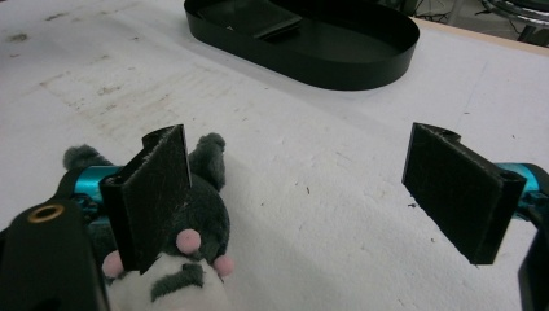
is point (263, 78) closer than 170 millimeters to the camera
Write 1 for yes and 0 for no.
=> 0
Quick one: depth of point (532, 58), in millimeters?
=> 303 millimeters
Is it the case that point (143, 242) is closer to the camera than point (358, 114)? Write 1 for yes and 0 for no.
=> 1
